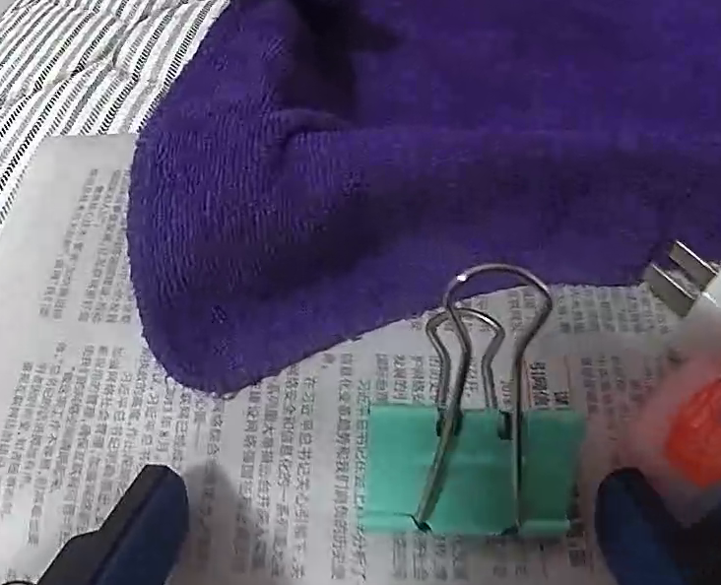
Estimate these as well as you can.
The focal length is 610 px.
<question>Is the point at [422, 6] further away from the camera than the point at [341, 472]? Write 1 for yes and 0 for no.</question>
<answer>1</answer>
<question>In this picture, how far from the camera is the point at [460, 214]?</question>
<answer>~0.127 metres</answer>
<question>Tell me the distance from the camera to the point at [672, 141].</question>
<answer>~0.126 metres</answer>
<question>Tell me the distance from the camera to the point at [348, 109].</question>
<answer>~0.175 metres</answer>
